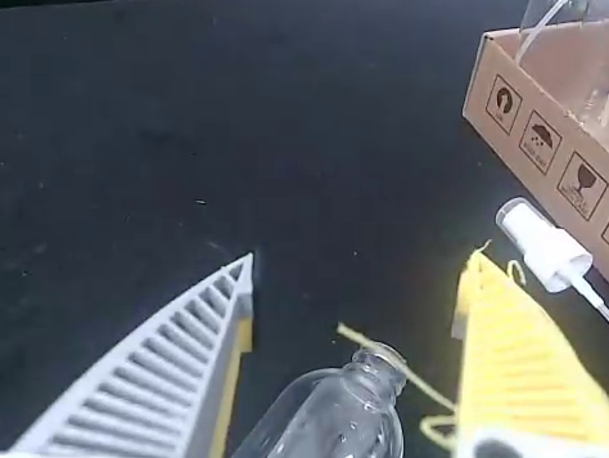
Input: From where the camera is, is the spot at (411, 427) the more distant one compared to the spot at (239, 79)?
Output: No
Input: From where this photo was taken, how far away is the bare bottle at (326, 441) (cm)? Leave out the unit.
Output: 21.9
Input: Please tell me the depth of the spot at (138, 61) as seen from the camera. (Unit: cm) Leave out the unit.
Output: 41.4
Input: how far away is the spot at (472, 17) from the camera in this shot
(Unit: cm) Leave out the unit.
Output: 48.8
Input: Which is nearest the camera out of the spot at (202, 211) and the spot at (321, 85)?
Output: spot at (202, 211)
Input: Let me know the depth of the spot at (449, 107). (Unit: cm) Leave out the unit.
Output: 38.6
